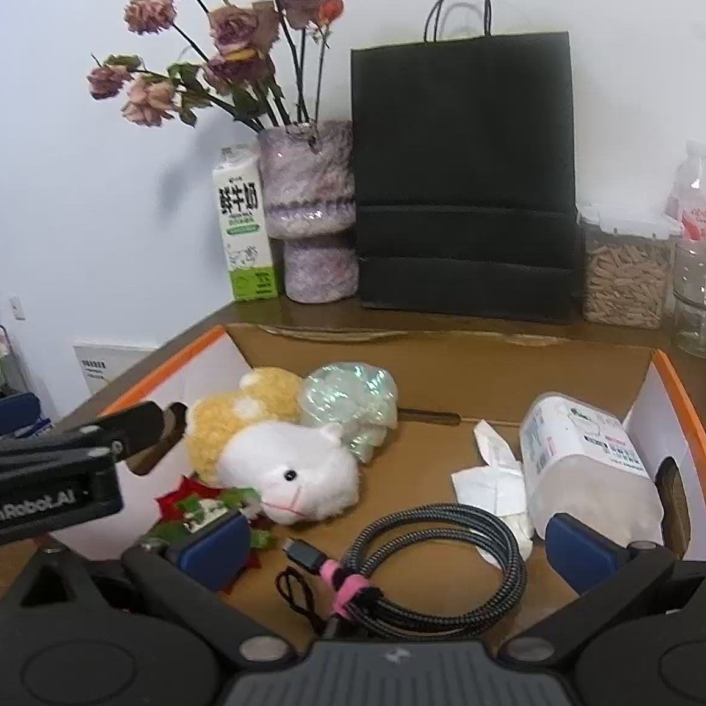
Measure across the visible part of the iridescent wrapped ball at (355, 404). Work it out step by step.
True size ≈ 6.3 cm
Edge pixels: (310, 374), (392, 429)
Size in pixels = √((392 - 310)² + (429 - 374)²) = 99 px
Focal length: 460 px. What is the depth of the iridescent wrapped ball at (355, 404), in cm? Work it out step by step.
Distance from the camera = focal length × true size / size in pixels = 460 × 6.3 / 99 = 29.3 cm
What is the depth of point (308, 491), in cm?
22.6
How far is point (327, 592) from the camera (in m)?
0.21
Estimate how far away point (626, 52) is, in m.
0.37
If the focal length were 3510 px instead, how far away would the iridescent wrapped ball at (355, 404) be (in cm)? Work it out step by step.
Distance from the camera = focal length × true size / size in pixels = 3510 × 6.3 / 99 = 223.4 cm
